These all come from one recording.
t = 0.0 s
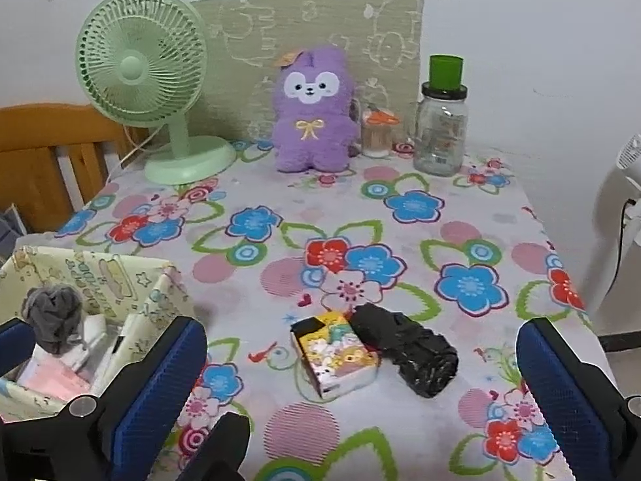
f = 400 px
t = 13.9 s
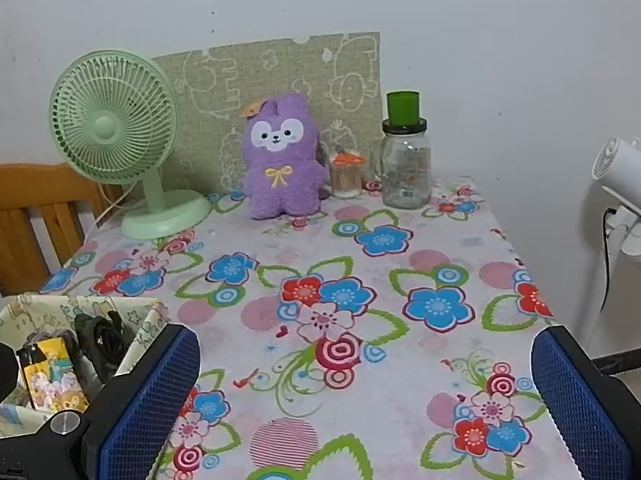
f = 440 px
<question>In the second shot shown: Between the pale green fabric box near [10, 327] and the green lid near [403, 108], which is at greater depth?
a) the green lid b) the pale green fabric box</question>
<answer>a</answer>
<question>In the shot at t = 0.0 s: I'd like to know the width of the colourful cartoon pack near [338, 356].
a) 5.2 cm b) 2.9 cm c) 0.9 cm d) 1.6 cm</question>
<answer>a</answer>
